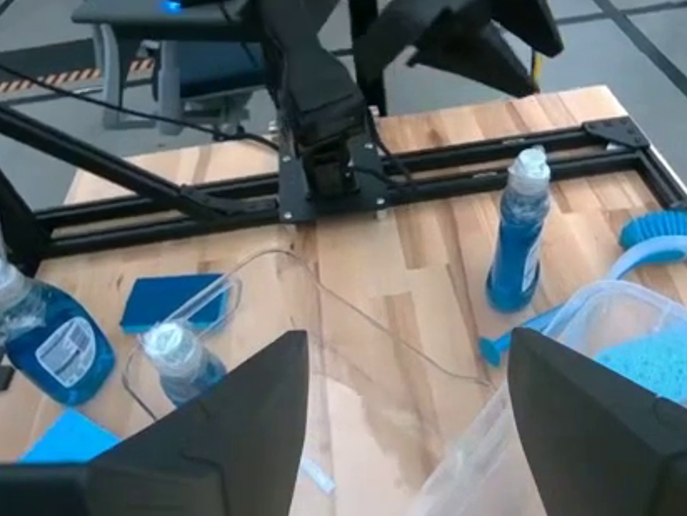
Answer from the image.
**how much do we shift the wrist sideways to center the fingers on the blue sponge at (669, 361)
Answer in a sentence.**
Centering the tool tip on the blue sponge at (669, 361) calls for a sideways translation of 25 centimeters to the right.

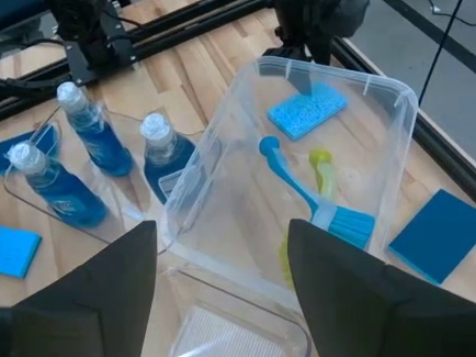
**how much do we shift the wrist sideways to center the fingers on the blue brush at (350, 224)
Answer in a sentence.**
Centering the tool tip on the blue brush at (350, 224) calls for a sideways translation of 12 centimeters to the right.

